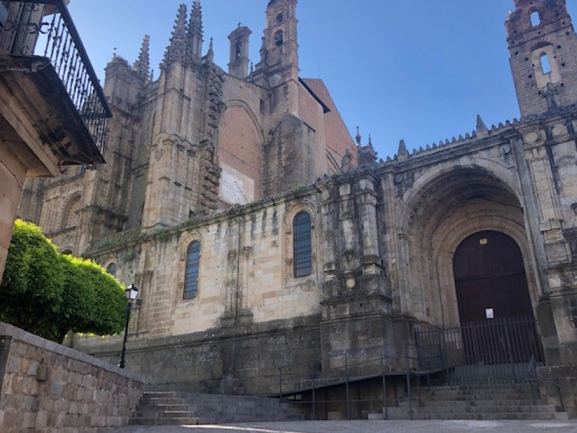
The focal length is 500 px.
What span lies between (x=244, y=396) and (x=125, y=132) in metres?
21.4

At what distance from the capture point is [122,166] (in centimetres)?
3040

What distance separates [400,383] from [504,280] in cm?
582

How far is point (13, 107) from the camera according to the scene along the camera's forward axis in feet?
19.0

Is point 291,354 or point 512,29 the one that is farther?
point 512,29

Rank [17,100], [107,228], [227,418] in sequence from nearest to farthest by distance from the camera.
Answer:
1. [17,100]
2. [227,418]
3. [107,228]

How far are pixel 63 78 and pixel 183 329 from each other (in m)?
14.9

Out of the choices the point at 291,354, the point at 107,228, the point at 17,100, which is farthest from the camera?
the point at 107,228

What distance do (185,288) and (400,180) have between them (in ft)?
32.7

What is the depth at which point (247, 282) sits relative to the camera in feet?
61.6

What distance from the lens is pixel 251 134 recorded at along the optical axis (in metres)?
32.4

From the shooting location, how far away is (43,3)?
19.3ft

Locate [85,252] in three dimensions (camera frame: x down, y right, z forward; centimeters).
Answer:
(188, -1077, 2659)

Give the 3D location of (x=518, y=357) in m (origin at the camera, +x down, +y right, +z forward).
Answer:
(4.34, 7.09, 15.42)

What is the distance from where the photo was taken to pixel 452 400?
12499 mm

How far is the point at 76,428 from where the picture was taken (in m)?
8.12

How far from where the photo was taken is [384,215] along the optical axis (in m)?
16.7

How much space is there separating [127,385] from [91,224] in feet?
61.8

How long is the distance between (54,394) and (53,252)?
4.61 m

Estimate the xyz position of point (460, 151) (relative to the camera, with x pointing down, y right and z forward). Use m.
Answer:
(-2.06, 5.45, 15.78)

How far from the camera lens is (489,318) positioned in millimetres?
16703

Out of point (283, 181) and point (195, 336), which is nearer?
point (195, 336)

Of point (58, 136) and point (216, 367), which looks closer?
point (58, 136)
